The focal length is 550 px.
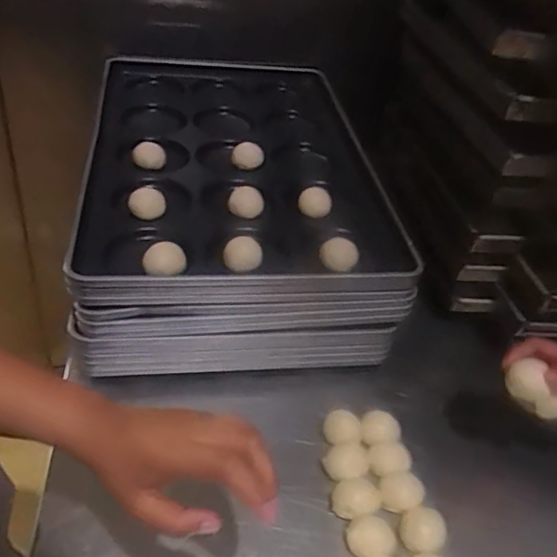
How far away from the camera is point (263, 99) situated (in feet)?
3.346

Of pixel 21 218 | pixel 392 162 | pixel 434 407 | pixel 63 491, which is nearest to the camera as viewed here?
pixel 63 491

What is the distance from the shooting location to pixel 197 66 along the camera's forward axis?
3.406 ft

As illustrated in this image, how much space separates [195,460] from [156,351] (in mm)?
298

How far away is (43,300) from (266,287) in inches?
29.82

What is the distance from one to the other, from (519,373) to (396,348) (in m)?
0.361

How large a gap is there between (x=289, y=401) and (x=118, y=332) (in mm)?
225

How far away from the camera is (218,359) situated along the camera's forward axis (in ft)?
2.191

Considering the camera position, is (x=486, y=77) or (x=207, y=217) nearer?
(x=486, y=77)

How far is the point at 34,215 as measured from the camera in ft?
3.718

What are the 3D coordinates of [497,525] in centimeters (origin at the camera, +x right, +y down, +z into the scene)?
(24.2, 27.3, 60.8)

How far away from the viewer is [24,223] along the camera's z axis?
1146 millimetres

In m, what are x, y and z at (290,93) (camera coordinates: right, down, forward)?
(0.022, -0.346, 1.029)

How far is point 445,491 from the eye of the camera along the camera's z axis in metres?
0.628

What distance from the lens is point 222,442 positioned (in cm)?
36.9

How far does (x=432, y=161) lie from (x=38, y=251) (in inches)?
32.13

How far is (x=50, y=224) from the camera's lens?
1133mm

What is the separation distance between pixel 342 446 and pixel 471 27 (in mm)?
515

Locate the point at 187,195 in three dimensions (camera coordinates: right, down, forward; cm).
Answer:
(-12.6, -11.5, 76.0)

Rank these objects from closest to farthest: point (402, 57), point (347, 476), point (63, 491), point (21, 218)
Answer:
point (63, 491)
point (347, 476)
point (402, 57)
point (21, 218)

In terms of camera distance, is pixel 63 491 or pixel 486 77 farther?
pixel 486 77

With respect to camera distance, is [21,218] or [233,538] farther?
[21,218]

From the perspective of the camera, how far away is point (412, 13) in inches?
31.47
